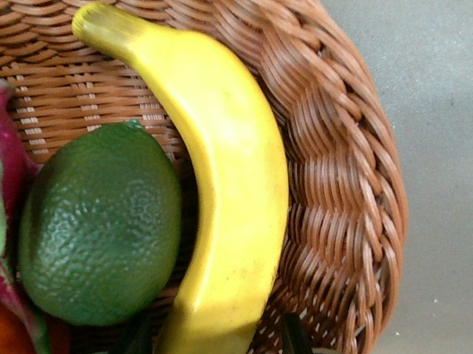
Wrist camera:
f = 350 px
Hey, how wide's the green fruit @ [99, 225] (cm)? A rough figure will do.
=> 6 cm
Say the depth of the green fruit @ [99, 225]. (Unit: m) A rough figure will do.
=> 0.12 m
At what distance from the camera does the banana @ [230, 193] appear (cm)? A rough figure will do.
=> 13 cm
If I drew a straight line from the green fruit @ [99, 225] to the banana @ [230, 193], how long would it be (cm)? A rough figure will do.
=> 5 cm
